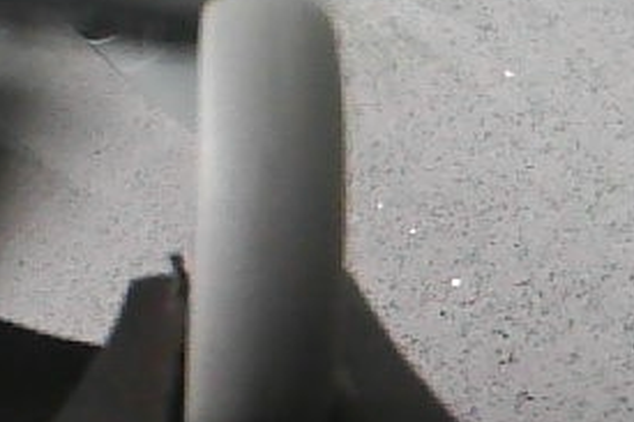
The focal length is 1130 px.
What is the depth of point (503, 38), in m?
0.614
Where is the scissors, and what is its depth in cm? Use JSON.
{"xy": [263, 215], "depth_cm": 8.2}
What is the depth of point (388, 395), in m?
0.087
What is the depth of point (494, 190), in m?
0.541
